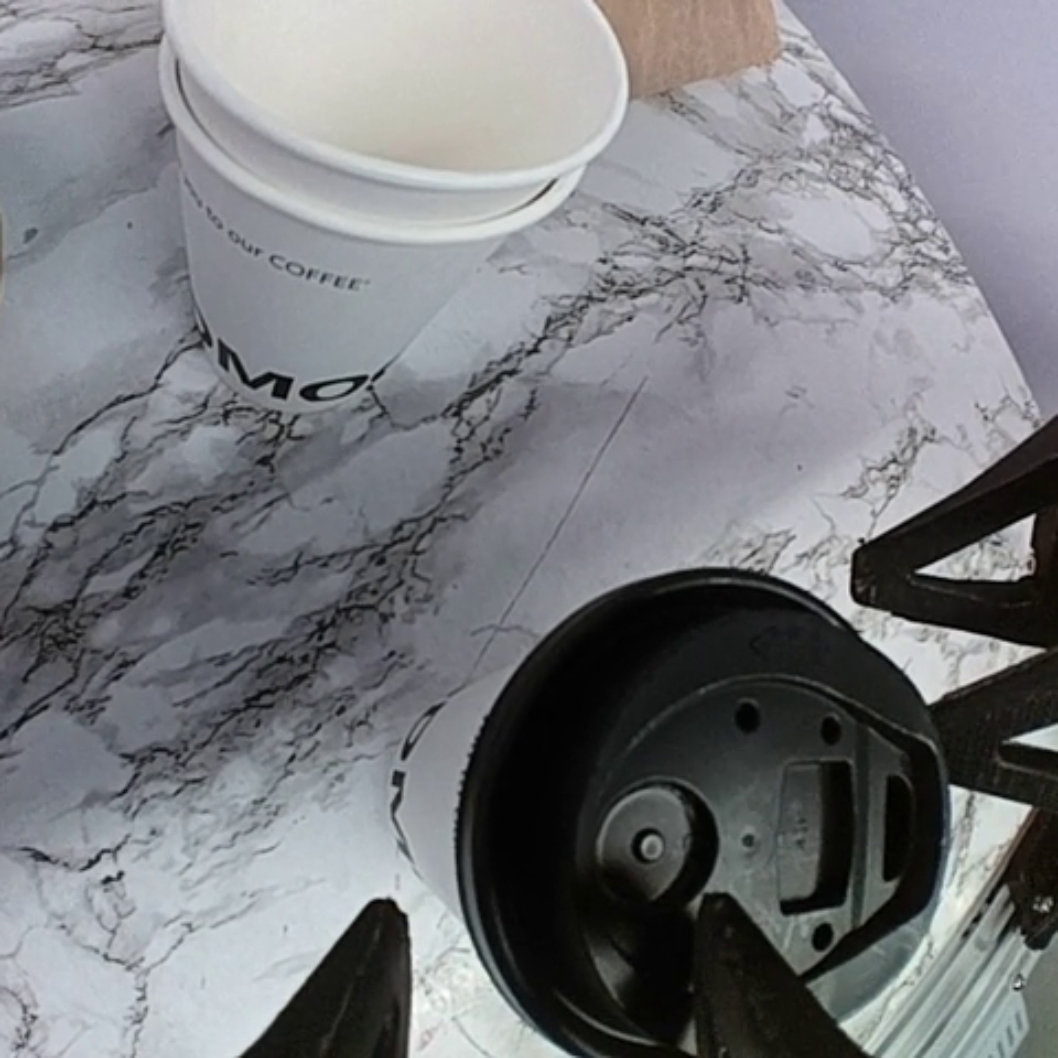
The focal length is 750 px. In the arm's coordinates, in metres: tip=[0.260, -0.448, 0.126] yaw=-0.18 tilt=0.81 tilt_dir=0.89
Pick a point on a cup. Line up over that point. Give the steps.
Cup: at (508, 115)
Spot straight below the gripper: (549, 931)
Offset right in the picture ~ -0.003 m
Offset up in the picture ~ 0.149 m
Picture right, in the arm's axes = (cos(yaw), sin(yaw)) = (cos(-0.18), sin(-0.18)) = (0.984, -0.179)
Picture up, in the arm's axes = (-sin(yaw), cos(yaw)) = (0.179, 0.984)
Move = offset right * picture right + offset up * picture up = -0.003 * (0.984, -0.179) + 0.149 * (0.179, 0.984) = (0.024, 0.147) m
New position = tip + move = (0.260, -0.448) + (0.024, 0.147) = (0.284, -0.301) m
Length of the move = sqrt(0.024**2 + 0.147**2) = 0.149 m
Lined up before the move (within 0.02 m)? 0.149 >= 0.02, so no
